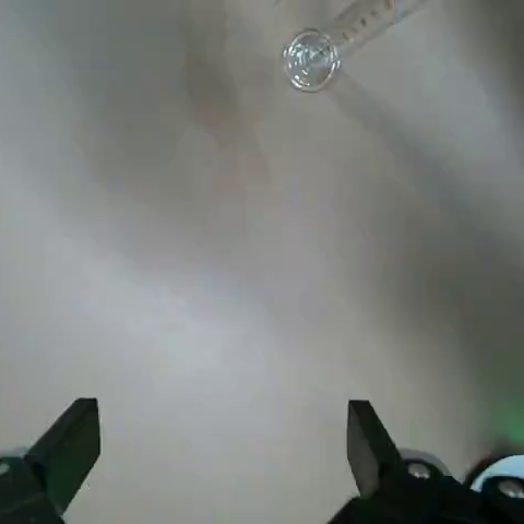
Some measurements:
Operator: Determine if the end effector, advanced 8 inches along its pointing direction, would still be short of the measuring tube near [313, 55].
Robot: yes
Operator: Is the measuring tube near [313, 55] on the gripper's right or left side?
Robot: right
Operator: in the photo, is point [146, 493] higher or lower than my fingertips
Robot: lower
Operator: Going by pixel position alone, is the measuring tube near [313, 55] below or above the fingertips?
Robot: above
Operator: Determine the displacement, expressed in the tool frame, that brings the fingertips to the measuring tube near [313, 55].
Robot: 2.8 inches right, 9.2 inches up, 12.4 inches forward
